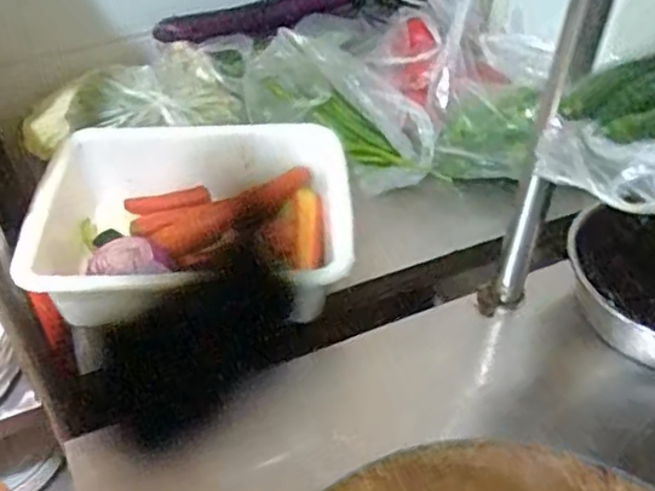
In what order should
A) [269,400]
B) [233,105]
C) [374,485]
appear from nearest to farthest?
[374,485]
[269,400]
[233,105]

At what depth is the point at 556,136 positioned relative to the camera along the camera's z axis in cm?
67.3

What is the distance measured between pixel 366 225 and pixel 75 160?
0.404m

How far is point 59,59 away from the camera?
107.4cm

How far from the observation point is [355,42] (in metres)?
1.152

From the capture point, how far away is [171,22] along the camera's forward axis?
3.518 feet

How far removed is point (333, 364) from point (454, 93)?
447 millimetres

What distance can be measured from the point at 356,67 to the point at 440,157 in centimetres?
17.8

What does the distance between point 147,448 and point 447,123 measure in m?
0.608

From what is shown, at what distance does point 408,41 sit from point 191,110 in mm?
345

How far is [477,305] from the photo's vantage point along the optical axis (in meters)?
0.885

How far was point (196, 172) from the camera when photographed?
0.956 meters

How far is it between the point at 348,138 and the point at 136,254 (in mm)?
373

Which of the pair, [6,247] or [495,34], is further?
[495,34]

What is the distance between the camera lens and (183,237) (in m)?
0.963

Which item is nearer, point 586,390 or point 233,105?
point 586,390

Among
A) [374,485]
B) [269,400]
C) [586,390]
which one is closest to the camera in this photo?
[374,485]

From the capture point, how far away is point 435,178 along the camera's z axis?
99.2cm

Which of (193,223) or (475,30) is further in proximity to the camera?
(475,30)

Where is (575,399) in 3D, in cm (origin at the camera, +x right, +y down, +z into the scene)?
(31.5, 19.7, 92.1)

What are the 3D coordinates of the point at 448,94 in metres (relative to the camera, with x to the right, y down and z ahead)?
(0.172, -0.216, 1.015)

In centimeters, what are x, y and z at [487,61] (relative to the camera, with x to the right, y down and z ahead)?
(24.0, -27.8, 107.2)

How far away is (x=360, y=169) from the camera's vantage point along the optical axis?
39.25 inches
